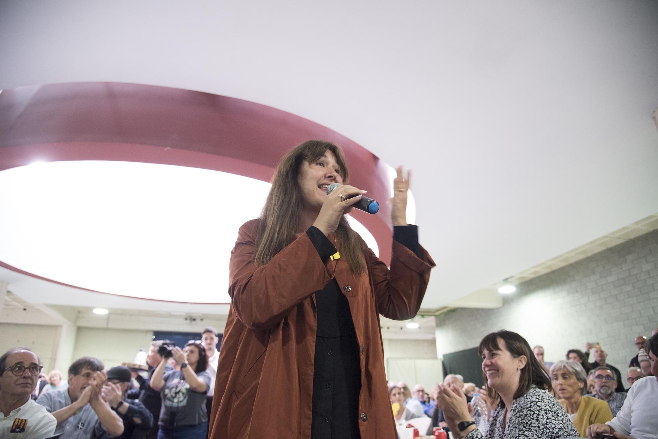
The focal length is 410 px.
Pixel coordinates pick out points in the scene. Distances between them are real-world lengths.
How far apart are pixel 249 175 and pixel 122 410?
91.3 inches

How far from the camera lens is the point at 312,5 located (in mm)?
2291

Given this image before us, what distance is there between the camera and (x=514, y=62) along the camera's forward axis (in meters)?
2.72

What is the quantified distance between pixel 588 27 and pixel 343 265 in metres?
2.49

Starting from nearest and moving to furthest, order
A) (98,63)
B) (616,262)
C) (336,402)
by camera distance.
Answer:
(336,402), (98,63), (616,262)

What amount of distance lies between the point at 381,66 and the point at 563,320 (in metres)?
7.25

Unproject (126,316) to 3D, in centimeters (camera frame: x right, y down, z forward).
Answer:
(-631, 301, 1280)

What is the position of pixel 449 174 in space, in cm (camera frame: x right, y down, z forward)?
(116, -43, 396)

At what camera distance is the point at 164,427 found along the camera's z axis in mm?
3768

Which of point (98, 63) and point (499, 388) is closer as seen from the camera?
point (499, 388)

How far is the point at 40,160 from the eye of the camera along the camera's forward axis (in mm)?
3006

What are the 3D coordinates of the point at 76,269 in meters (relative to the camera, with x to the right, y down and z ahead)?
(-3.57, 0.70, 5.80)

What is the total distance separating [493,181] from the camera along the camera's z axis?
13.4 feet

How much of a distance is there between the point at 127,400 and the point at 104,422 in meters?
0.77

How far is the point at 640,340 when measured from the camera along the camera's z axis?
205 inches

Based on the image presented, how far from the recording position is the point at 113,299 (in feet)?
27.4

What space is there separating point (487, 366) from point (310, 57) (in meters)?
2.13

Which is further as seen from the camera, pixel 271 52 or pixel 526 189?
pixel 526 189

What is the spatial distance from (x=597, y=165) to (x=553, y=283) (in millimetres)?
5138

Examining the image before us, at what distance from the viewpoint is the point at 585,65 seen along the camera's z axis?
9.20 ft

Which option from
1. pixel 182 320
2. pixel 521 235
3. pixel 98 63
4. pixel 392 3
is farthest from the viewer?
pixel 182 320

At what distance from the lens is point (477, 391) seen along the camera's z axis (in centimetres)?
391

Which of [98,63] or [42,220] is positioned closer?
[98,63]
